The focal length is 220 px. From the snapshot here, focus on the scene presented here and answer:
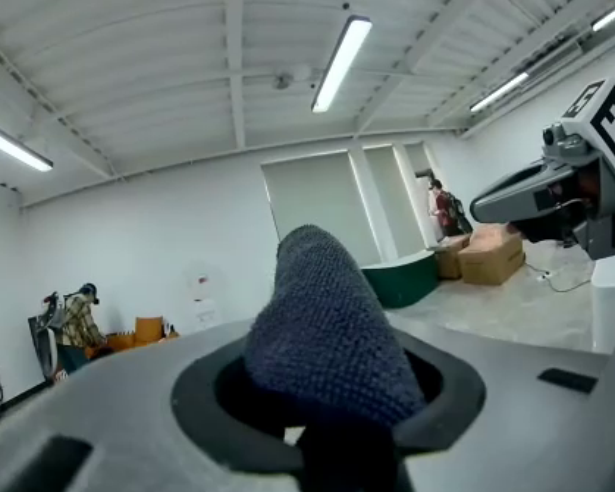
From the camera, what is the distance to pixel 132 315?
99.22 inches

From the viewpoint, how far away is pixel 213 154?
2.70 m

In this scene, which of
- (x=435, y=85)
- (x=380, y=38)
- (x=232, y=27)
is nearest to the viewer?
(x=232, y=27)

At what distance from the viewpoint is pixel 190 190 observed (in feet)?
9.09

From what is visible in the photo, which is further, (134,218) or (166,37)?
(134,218)

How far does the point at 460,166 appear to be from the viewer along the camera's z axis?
13.284 feet

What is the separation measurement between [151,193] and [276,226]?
5.900 ft

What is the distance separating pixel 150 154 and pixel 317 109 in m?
2.28

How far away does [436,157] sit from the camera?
3880mm

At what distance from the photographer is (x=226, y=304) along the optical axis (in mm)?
2825

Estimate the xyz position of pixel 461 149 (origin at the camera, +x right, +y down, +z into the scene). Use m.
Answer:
(3.576, -2.131, 4.106)

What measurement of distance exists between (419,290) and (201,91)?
354.8 cm

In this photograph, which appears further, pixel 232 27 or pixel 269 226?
pixel 269 226

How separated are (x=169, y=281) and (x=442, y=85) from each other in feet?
15.75

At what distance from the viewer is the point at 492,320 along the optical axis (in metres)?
1.67

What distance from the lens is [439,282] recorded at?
10.391 feet

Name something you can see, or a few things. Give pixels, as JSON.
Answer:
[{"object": "dark cloth", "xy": [330, 329]}]

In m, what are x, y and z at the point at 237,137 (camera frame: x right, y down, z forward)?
(-0.898, -1.324, 2.481)
